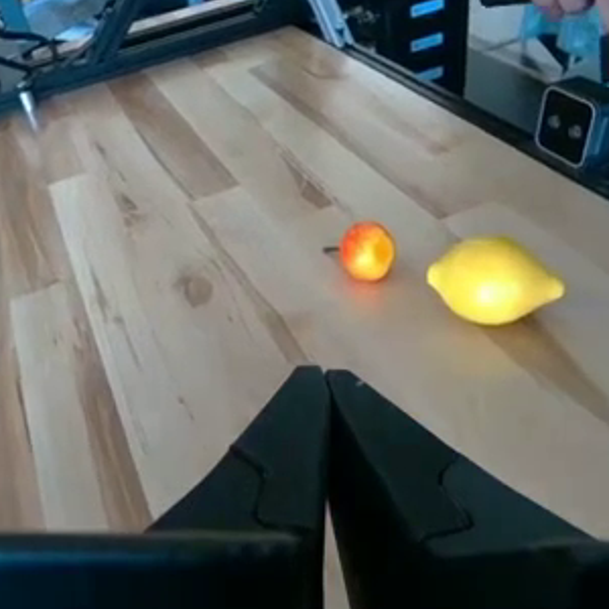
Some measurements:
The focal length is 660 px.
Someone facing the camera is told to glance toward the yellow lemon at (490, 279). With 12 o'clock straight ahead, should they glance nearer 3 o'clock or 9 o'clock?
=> 9 o'clock
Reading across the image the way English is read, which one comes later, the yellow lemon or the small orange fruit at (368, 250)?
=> the yellow lemon
